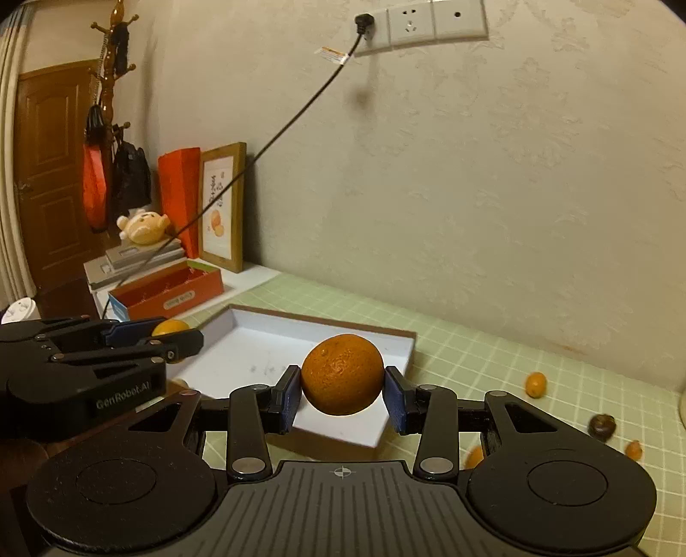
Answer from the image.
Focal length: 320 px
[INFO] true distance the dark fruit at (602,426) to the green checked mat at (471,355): 23.0 cm
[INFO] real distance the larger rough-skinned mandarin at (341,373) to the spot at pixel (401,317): 45.1 cm
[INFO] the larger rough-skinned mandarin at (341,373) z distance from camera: 12.2 cm
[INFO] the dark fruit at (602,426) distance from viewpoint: 25.8 cm
